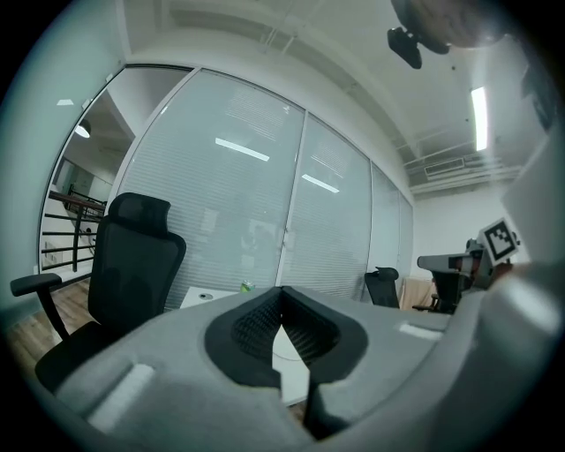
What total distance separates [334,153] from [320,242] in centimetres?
89.9

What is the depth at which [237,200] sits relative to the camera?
77.0 centimetres

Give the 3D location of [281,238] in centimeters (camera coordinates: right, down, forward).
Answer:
(-1.1, 9.7, 88.2)

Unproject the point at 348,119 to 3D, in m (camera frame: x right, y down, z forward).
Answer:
(0.902, -1.448, 1.448)

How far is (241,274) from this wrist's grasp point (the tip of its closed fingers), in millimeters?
738

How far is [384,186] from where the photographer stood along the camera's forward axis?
170.2 cm

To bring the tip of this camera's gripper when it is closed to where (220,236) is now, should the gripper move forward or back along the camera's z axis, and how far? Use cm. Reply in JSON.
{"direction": "forward", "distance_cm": 60.7}

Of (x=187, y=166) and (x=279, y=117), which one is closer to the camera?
(x=187, y=166)

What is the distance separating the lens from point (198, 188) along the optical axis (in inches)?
26.52

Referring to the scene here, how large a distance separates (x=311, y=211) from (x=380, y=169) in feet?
5.346

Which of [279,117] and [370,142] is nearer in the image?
[279,117]

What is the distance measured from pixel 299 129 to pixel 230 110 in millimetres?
591

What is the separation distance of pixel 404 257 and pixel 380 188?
1.609 metres

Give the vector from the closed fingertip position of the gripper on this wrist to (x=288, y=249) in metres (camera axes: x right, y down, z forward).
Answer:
(0.028, 0.118, 0.785)

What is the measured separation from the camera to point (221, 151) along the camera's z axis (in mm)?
735

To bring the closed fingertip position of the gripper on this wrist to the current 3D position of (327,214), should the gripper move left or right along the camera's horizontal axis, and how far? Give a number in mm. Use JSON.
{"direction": "right", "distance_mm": 371}

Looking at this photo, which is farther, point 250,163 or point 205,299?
point 250,163

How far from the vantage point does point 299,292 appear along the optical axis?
95 mm

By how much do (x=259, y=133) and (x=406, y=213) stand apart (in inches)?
122.61

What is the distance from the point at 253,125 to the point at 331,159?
2.504 ft

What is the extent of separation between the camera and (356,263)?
4.049 ft

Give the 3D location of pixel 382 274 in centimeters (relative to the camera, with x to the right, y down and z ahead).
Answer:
(103.9, 53.0, 114.8)

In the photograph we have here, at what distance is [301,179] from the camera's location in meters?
0.983

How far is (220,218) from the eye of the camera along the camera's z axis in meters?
0.723

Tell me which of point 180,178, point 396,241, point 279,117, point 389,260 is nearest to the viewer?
point 180,178

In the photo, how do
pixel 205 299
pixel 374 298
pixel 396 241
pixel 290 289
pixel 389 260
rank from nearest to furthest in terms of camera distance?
pixel 290 289, pixel 205 299, pixel 374 298, pixel 389 260, pixel 396 241

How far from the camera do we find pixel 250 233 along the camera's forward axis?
0.796 m
